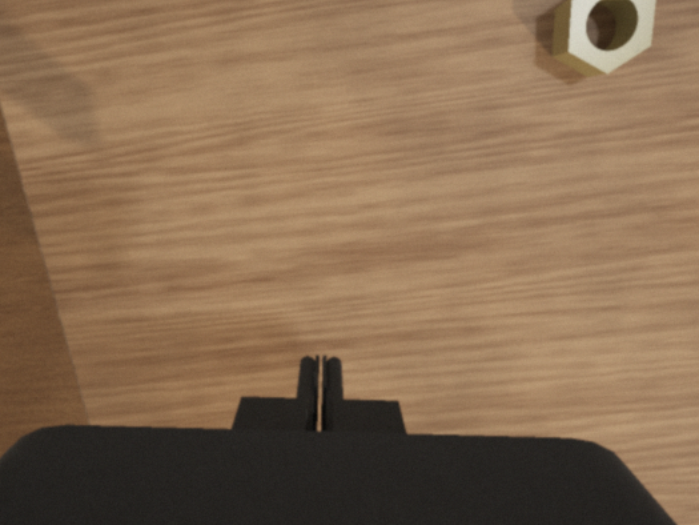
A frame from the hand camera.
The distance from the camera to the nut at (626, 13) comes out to 17.4cm.
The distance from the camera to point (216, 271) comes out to 20.1cm.
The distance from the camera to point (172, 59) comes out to 18.1cm.
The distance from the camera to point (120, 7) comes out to 17.6cm.
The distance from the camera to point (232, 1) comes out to 17.7cm.
